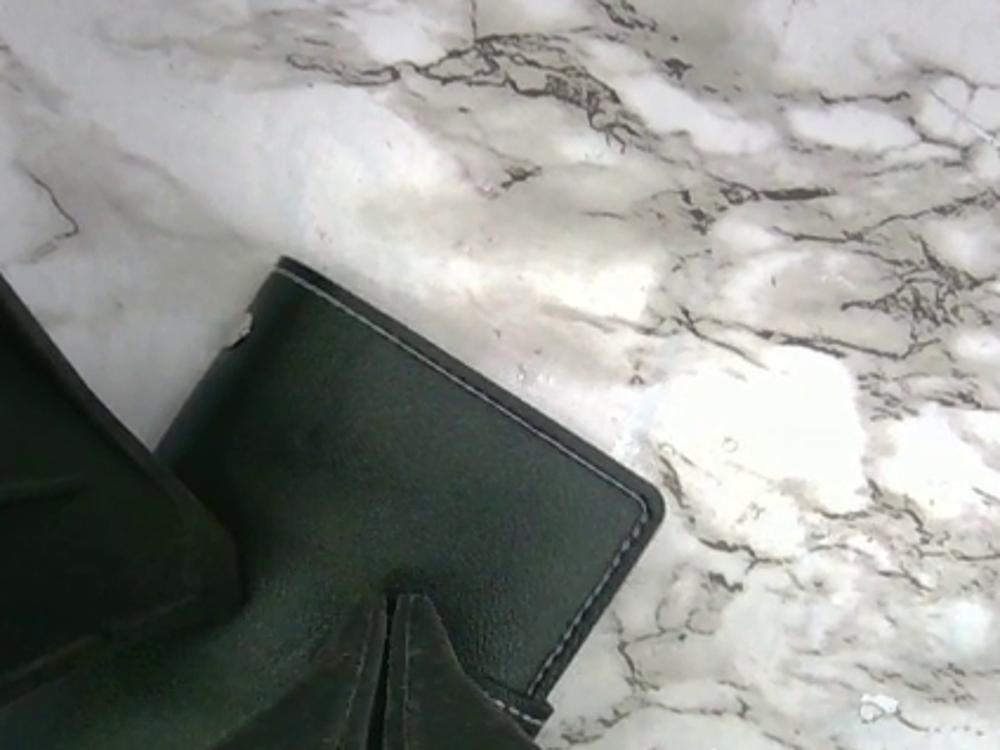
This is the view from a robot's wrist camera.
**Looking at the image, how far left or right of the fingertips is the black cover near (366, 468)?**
Something like 0.2 in to the left.

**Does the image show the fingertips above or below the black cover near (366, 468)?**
The fingertips appear below the black cover near (366, 468) in the image.

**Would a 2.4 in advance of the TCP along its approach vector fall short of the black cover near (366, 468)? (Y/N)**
N.

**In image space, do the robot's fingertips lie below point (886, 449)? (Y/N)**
Y.

